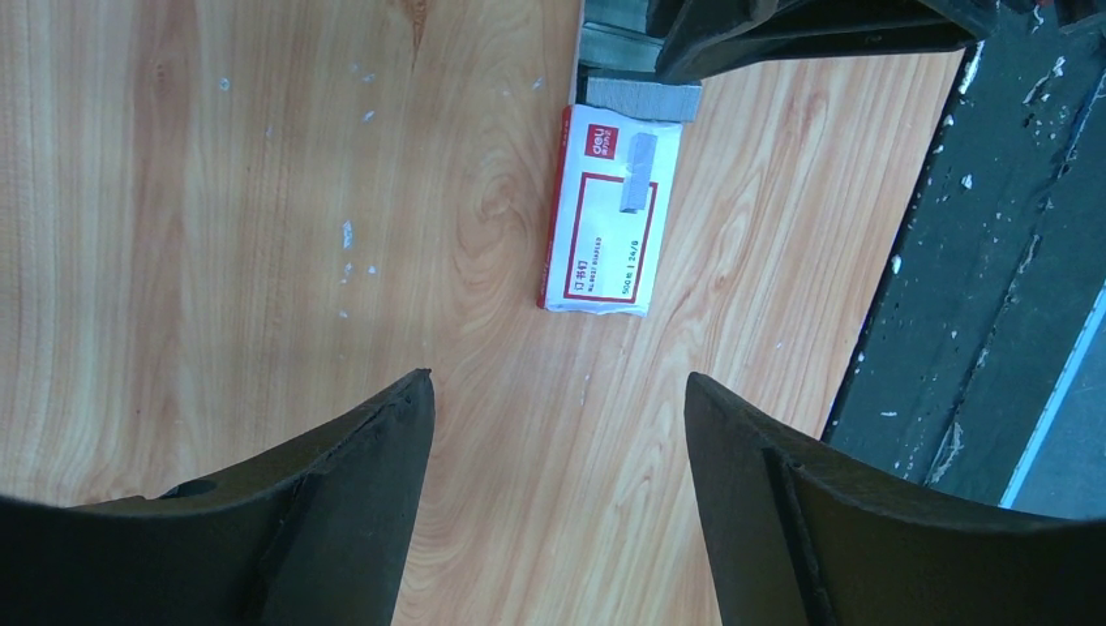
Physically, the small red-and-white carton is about 0.066 m in length.
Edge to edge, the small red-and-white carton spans 0.039 m.
